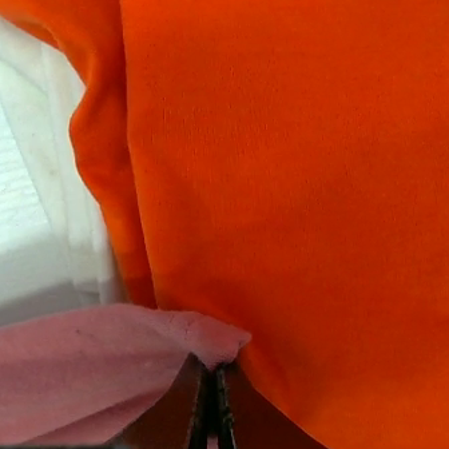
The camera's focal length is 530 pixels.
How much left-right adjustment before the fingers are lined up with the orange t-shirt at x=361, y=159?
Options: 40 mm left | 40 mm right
40 mm right
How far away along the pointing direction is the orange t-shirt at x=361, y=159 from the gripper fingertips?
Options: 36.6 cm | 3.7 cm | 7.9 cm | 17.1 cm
3.7 cm
